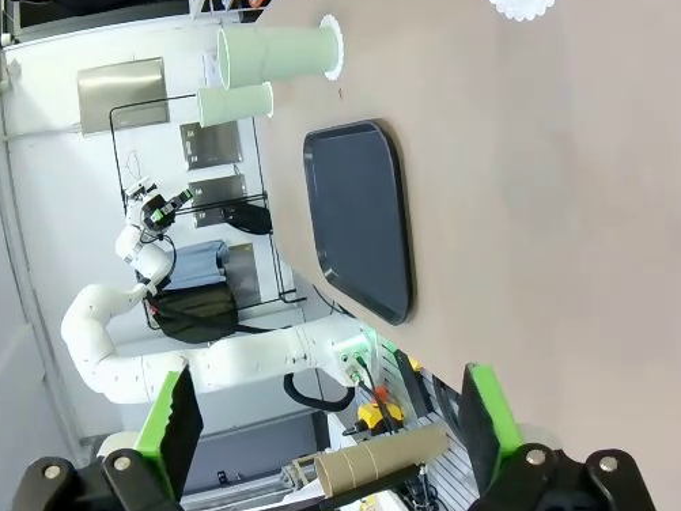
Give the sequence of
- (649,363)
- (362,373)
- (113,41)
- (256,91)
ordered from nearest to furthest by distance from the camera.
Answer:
(649,363)
(256,91)
(362,373)
(113,41)

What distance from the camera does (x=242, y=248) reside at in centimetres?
469.4

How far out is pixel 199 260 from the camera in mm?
4421

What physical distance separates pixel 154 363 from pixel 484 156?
885 mm

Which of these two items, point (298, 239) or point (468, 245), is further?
point (298, 239)

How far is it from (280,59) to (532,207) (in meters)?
0.412

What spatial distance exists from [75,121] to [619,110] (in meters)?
4.533

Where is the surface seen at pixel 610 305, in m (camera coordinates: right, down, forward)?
(0.190, 0.035, 0.310)

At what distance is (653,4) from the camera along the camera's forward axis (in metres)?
0.220

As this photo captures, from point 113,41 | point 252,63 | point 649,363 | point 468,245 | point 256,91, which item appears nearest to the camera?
point 649,363

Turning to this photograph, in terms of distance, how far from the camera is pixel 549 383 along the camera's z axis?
0.384 meters

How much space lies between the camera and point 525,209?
0.380m

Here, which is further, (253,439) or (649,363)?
(253,439)

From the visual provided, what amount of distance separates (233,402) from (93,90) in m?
3.255

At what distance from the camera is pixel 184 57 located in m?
4.081

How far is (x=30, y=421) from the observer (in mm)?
3354

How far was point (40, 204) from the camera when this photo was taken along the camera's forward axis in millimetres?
3869

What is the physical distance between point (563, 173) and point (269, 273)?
14.989ft

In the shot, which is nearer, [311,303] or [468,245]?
[468,245]

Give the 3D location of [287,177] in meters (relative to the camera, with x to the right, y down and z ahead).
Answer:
(-0.112, -0.166, 1.037)

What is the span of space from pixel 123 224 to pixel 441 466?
13.015 ft

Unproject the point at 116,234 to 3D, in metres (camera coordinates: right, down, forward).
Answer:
(-2.030, -0.186, 4.164)

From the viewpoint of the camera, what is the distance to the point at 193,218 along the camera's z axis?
4411 millimetres
